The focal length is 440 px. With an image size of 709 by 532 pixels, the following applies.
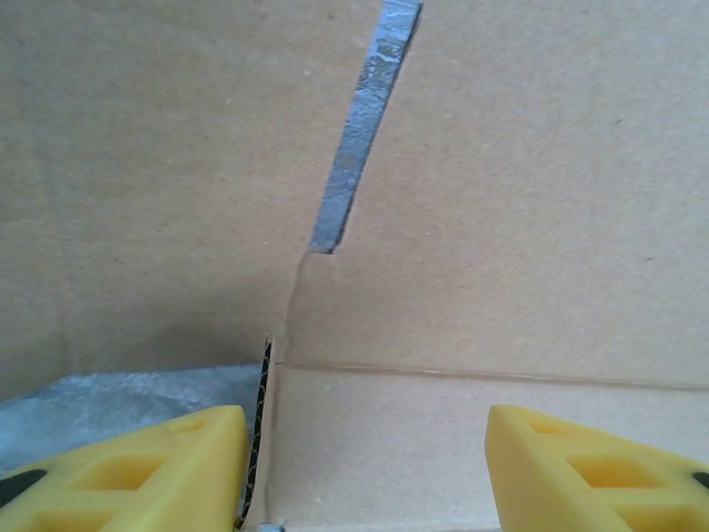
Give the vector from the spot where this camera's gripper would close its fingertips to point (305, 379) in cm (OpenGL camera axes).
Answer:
(-1.9, -0.2, -5.0)

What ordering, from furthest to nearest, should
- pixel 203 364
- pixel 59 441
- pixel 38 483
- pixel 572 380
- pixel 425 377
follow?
pixel 572 380 → pixel 425 377 → pixel 203 364 → pixel 59 441 → pixel 38 483

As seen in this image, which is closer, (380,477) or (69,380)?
(69,380)

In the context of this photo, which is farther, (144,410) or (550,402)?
(550,402)

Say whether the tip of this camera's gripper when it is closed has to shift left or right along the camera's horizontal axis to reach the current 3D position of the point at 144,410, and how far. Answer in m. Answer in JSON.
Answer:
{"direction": "left", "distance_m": 0.063}

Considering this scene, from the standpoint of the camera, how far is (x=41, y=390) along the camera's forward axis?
0.116 metres

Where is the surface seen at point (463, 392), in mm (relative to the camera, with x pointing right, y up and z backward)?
(39, -48, -163)

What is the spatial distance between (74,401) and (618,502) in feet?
0.419

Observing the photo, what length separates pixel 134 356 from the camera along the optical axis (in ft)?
0.410

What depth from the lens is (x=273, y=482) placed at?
129mm

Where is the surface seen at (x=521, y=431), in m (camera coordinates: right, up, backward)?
(0.028, -0.029, -0.075)

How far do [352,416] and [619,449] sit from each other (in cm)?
9.1

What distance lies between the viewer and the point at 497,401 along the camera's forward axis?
0.168 meters

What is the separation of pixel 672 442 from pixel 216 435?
0.696ft

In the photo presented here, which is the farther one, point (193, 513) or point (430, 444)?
point (430, 444)

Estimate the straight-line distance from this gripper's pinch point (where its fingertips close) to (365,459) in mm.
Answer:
56

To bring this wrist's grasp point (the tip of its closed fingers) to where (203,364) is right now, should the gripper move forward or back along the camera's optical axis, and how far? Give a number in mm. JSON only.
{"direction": "forward", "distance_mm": 41}

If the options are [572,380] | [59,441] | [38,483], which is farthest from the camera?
[572,380]

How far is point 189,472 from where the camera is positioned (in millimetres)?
66

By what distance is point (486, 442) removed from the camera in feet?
0.304

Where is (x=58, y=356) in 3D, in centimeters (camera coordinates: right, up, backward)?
(-8.2, -2.4, -11.7)

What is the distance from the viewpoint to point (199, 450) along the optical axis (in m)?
0.070

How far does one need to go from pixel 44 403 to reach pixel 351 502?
92 millimetres

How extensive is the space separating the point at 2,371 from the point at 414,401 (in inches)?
4.82

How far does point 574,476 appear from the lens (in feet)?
0.201

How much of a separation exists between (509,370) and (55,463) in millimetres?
147

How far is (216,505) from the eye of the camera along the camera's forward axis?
0.076 meters
